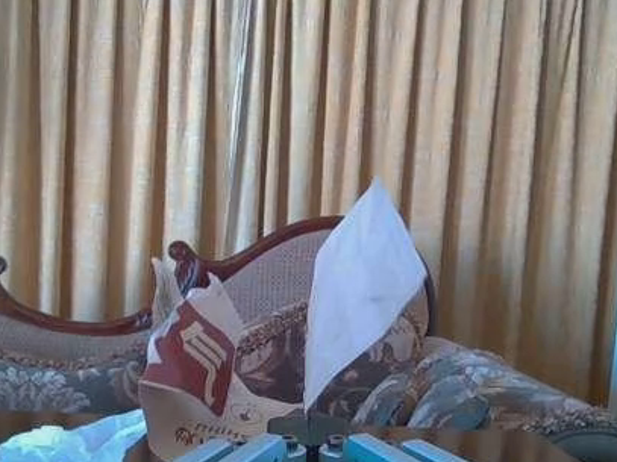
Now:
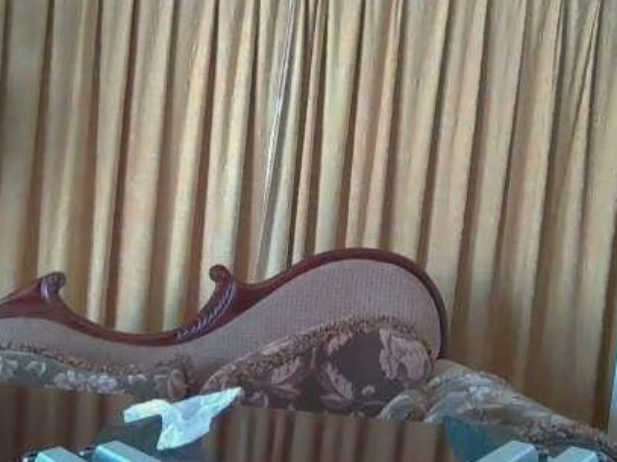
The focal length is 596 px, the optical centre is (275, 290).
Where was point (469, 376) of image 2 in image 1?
[462, 355]
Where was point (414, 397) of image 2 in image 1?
[403, 382]
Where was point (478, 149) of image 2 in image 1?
[460, 105]
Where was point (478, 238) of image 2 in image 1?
[463, 202]
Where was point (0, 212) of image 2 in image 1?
out of view
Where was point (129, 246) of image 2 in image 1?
[82, 224]
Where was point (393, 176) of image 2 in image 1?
[370, 138]
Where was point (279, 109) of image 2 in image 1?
[242, 68]
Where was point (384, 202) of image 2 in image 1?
[361, 166]
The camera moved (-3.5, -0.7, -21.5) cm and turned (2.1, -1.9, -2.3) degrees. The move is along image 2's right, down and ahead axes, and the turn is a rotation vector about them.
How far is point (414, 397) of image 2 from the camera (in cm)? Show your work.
In image 1: (403, 382)
Lens distortion: small
With the camera's turn undone = (403, 382) rotated by (-2.1, 1.9, 2.3) degrees = (420, 411)
Shift in y = 411 - 397 = 14 px
Pixels from centre = 411 - 290 = 121 px
Depth = (focal length · move down - pixels from centre · move ahead) / shift = (596 · (-0.7) - 121 · (-21.5)) / 14 = (-417.2 - (-2601.5)) / 14 = 2184.3 / 14 = 156.0 cm
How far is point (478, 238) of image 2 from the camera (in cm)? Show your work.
In image 1: (463, 202)
Lens distortion: small
With the camera's turn undone = (463, 202) rotated by (-2.1, 1.9, 2.3) degrees = (487, 231)
Shift in x = 487 - 478 = 9 px, too small to triangulate
Depth by eye ≈ 262.4 cm
